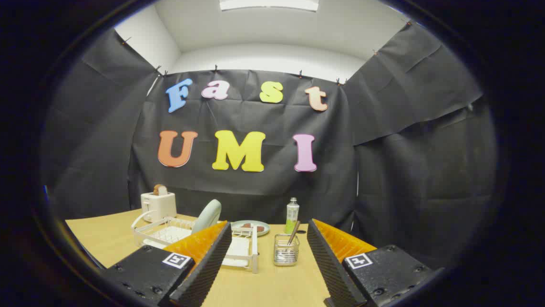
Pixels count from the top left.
Query: Which has the larger depth value, the basket at pixel (286, 249) or the point at (165, 228)?
Result: the point at (165, 228)
Query: Is the slim bottle at pixel (292, 215) located more distant from the camera compared to the point at (311, 199)? Answer yes or no.
Result: no
Query: Checking: how far is the point at (263, 269) from my camera right now?
Result: approximately 29.9 centimetres
Query: So how far is the slim bottle at pixel (292, 215) from the basket at pixel (286, 249)?
Result: approximately 30.5 centimetres
Query: From where this photo was taken, how far away is the point at (227, 210)?
Result: approximately 90.8 centimetres
